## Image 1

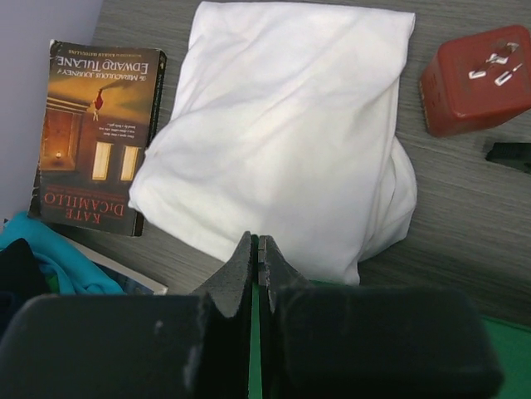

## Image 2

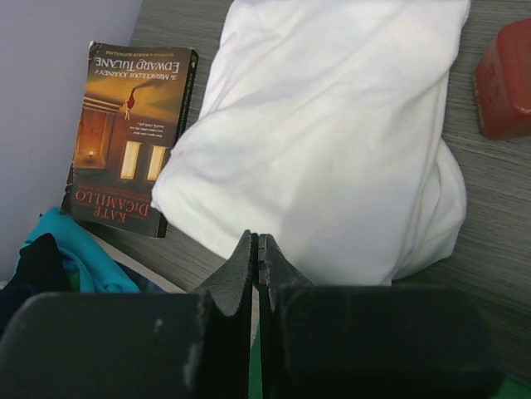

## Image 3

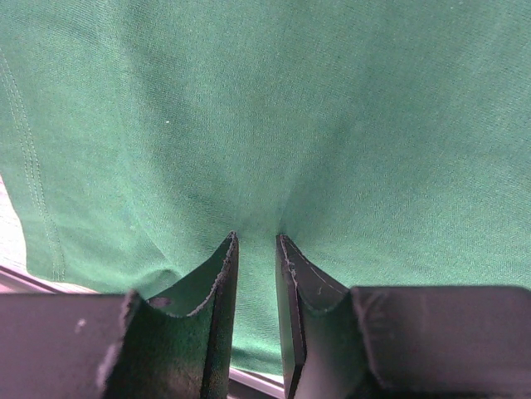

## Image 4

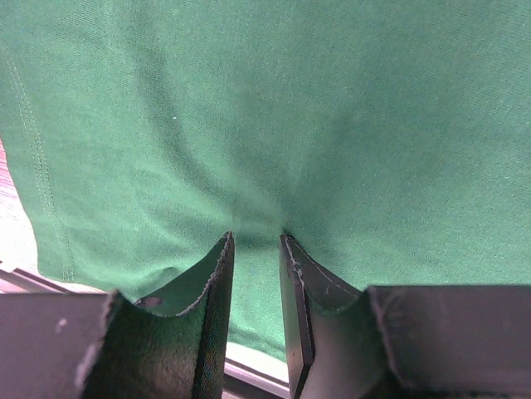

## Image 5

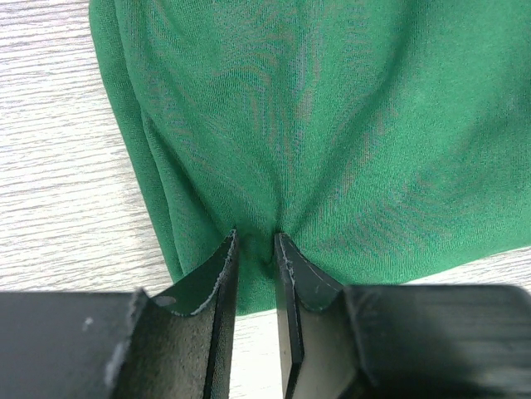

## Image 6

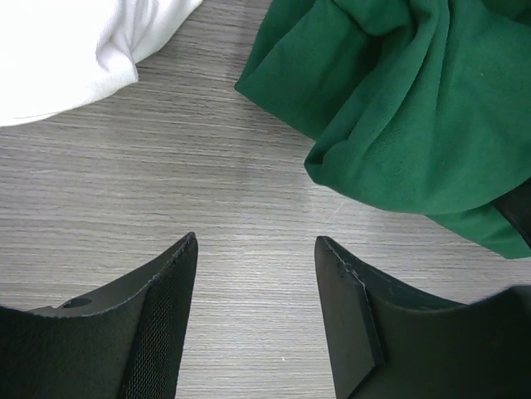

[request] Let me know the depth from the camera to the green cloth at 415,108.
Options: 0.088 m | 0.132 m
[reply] 0.132 m
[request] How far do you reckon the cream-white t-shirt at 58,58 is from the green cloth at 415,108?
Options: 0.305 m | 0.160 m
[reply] 0.160 m
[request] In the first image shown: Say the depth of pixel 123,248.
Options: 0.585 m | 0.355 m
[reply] 0.355 m
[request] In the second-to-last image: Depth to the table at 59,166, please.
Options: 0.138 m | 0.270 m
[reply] 0.138 m
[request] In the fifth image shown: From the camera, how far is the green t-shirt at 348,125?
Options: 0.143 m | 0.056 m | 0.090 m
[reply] 0.143 m
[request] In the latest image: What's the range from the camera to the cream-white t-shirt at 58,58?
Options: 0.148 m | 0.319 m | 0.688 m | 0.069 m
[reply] 0.148 m
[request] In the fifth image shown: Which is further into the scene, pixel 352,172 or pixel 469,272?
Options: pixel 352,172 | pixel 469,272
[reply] pixel 469,272
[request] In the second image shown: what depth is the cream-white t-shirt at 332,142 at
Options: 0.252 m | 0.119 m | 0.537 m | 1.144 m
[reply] 0.252 m
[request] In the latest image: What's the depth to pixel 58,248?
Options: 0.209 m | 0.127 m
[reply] 0.209 m
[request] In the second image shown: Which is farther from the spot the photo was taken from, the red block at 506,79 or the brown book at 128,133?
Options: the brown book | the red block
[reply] the brown book
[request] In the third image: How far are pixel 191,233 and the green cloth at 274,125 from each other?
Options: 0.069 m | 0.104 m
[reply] 0.069 m
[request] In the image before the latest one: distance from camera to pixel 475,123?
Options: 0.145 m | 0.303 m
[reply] 0.145 m
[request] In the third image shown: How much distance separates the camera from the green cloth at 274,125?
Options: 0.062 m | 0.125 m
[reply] 0.125 m
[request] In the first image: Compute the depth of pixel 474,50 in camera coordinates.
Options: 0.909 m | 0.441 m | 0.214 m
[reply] 0.214 m
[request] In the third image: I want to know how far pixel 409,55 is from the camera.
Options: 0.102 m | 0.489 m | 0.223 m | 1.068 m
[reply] 0.102 m
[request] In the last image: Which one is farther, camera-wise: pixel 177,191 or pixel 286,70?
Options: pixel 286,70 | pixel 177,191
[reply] pixel 177,191
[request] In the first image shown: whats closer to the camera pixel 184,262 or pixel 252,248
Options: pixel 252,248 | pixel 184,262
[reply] pixel 252,248
